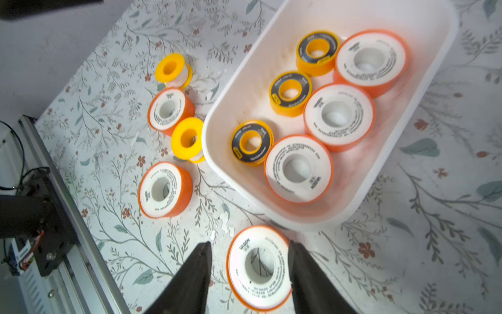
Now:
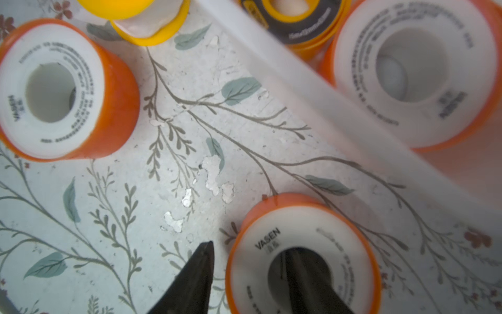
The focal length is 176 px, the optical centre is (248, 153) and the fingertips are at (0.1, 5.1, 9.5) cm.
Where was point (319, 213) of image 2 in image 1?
[267, 230]
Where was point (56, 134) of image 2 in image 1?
[160, 206]
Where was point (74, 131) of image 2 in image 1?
[168, 204]
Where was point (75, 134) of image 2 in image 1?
[168, 205]
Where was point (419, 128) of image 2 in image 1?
[303, 193]
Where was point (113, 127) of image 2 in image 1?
[182, 201]
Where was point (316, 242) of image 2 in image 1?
[265, 244]
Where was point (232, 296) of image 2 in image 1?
[229, 275]
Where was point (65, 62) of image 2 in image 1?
[167, 176]
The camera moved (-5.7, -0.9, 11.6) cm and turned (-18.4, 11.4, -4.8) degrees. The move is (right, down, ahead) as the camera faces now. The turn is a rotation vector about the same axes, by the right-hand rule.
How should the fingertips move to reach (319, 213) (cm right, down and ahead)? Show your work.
Match in image 1: (267, 230)
Lens distortion: small
Corrected for the turn = (267, 230) rotated by (18.4, -11.4, 4.8) degrees = (228, 169)
Parallax in x = 228 − 319 = -91 px
Pixels from centre = 228 − 248 = -20 px
Depth = (focal length × move right − pixels from centre × move ahead) / parallax = (176 × (-5.7) − (-20) × 11.6) / (-91) = (-1003.2 − (-232)) / (-91) = -771.2 / (-91) = 8.5 cm
Right of the camera ≈ 3.4 cm
Down from the camera ≈ 2.7 cm
From the fingertips = (right, down, depth) − fingertips = (3.4, 2.7, 8.5) − (0.1, 5.1, 9.5) = (3.3, -2.4, -1.0) cm
Is that point where the fingertips would close? no
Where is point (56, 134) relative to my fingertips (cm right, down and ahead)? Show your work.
Match in image 1: (160, 206)
Lens distortion: small
Corrected for the turn = (160, 206) rotated by (18.4, -11.4, 4.8) degrees = (113, 141)
Parallax in x = 113 − 56 = 57 px
Pixels from centre = 113 − 248 = -135 px
Depth = (focal length × move right − pixels from centre × move ahead) / parallax = (176 × (-5.7) − (-135) × 11.6) / 57 = (-1003.2 − (-1566)) / 57 = 562.8 / 57 = 9.9 cm
Right of the camera = (x − centre x) × depth / focal length = (56 − 248) × 9.9 / 176 = -10.8 cm
Down from the camera = (y − centre y) × depth / focal length = (134 − 153) × 9.9 / 176 = -1.1 cm
From the fingertips = (right, down, depth) − fingertips = (-10.8, -1.1, 9.9) − (0.1, 5.1, 9.5) = (-10.9, -6.2, 0.4) cm
Is that point where the fingertips would close? no
